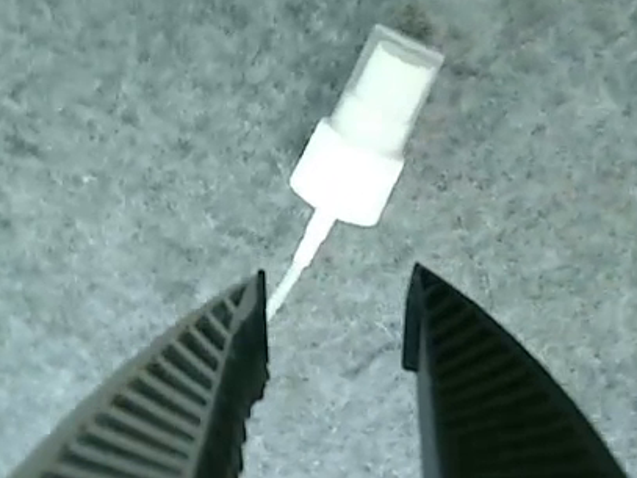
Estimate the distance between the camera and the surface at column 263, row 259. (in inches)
Roughly 7.6 inches.

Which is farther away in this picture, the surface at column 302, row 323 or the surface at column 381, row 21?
The surface at column 302, row 323.

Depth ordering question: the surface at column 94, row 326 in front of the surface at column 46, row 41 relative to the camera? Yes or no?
No.

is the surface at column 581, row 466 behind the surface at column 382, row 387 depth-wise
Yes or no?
No.

